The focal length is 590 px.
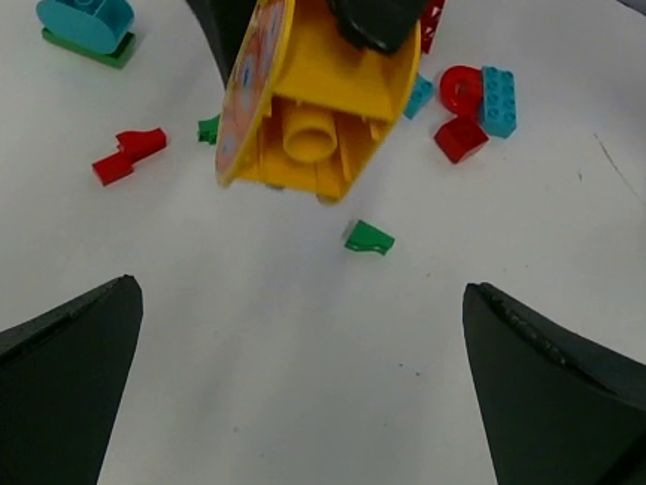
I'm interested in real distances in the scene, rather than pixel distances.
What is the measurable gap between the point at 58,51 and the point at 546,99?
443 millimetres

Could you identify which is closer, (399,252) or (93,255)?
(93,255)

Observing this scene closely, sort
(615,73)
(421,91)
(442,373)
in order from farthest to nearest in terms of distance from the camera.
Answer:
(615,73) → (421,91) → (442,373)

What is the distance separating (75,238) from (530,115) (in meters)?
0.415

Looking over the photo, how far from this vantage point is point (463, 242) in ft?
1.557

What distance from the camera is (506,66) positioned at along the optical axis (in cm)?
57.1

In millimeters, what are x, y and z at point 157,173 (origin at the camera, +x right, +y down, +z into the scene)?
(-123, -51, 434)

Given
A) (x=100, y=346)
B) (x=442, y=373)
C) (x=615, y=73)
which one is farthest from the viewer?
(x=615, y=73)

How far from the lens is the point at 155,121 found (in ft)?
1.480

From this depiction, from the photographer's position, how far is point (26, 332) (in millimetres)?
106

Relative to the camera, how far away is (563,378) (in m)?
0.090

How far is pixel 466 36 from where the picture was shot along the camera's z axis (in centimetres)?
57.5

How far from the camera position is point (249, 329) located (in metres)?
0.404

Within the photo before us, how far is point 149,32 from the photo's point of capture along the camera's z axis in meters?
0.484

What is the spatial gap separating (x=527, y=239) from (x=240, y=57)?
1.286 ft

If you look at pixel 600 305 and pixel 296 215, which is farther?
pixel 600 305

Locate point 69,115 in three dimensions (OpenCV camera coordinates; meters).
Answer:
(-0.191, -0.096, 0.435)

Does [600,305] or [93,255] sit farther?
[600,305]

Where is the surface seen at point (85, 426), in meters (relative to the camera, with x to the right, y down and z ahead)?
(-0.048, 0.037, 0.119)

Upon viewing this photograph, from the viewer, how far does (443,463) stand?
1.309 ft

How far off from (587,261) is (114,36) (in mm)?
423

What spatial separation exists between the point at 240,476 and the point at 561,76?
18.95 inches

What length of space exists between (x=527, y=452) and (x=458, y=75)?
0.468 meters
